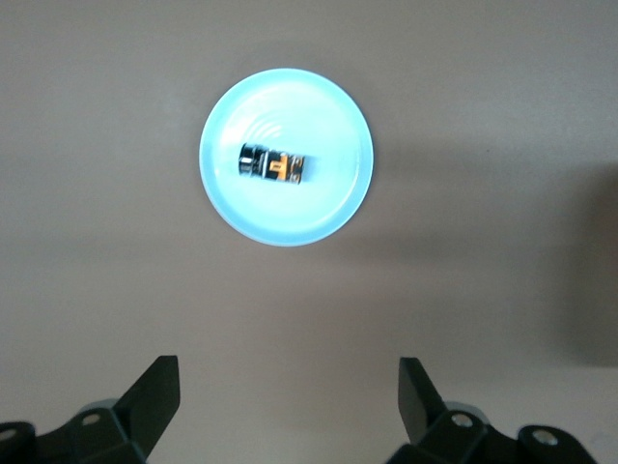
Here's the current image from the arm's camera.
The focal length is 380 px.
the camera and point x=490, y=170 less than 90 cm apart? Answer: yes
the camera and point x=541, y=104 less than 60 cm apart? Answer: yes
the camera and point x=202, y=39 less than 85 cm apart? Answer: yes
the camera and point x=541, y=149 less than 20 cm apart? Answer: no
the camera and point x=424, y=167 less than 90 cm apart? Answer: yes
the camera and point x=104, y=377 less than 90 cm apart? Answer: yes
